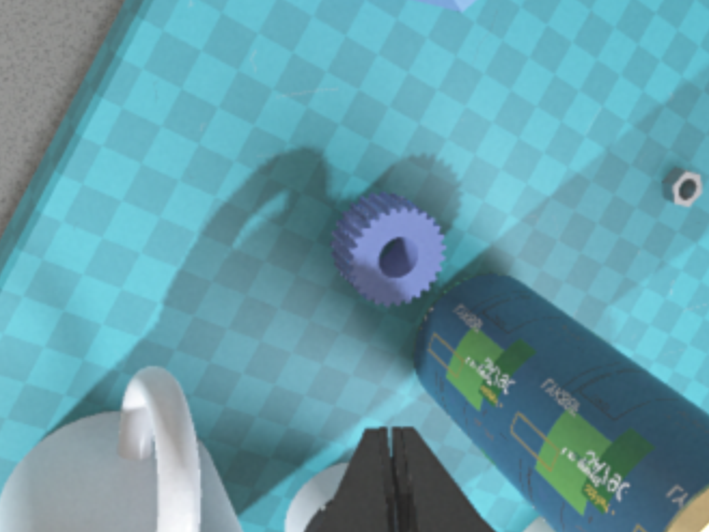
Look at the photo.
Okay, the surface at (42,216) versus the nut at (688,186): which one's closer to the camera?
the surface at (42,216)
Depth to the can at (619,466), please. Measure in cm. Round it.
24 centimeters
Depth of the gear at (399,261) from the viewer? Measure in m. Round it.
0.31 meters
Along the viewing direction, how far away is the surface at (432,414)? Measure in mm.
347 millimeters
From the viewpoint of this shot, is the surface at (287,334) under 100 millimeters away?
no
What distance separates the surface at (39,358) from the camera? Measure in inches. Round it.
11 inches
